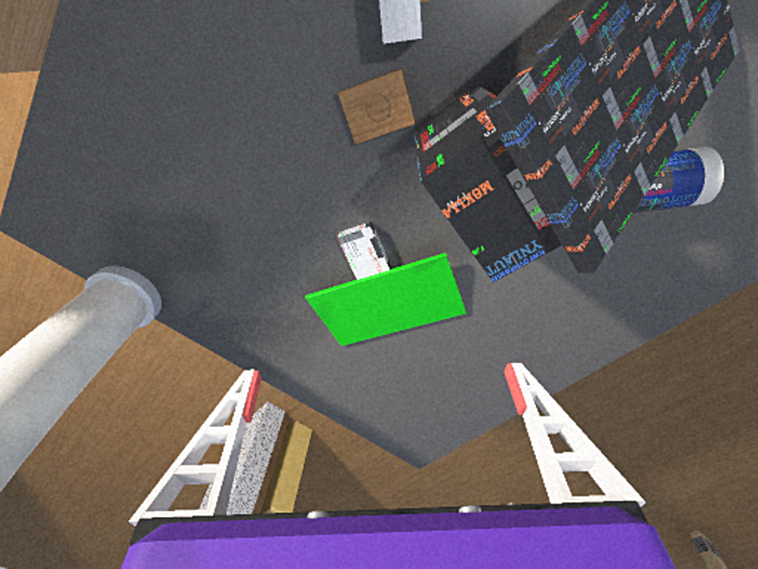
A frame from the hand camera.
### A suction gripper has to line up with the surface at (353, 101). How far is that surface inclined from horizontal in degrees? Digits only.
0

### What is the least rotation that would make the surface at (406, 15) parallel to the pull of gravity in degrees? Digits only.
90

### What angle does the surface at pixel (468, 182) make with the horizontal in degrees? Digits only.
0

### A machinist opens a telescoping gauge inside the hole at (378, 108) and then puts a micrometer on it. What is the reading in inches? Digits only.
0.9

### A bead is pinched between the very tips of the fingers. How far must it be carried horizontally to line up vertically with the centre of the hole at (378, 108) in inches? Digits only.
2.1

